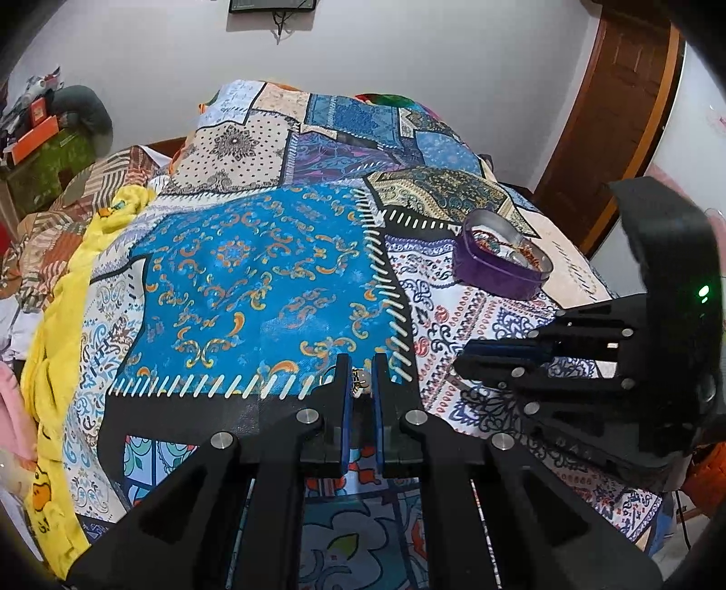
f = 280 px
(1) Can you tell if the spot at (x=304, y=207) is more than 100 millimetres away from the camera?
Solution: yes
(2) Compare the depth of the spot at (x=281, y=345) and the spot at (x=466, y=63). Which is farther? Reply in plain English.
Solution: It would be the spot at (x=466, y=63).
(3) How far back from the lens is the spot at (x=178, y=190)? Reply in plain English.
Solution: It's 377 millimetres away.
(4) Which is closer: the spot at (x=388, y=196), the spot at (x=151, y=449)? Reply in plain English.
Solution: The spot at (x=151, y=449), it seems.
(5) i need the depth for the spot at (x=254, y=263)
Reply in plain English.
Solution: About 197 millimetres.
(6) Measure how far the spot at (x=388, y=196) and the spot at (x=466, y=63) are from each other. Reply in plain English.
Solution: The distance is about 1584 millimetres.
